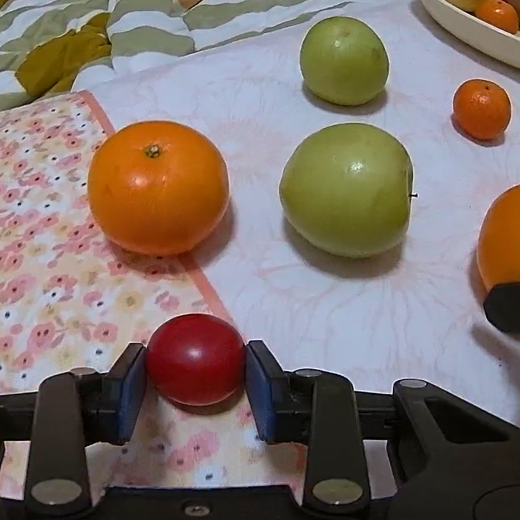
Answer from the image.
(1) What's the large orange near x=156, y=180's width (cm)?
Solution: Approximately 5.5 cm.
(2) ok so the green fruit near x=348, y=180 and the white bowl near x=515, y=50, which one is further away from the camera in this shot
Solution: The white bowl.
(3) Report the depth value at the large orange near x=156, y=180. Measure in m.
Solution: Approximately 0.176 m.
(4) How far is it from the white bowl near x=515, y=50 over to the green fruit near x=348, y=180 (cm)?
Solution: Approximately 22.9 cm.
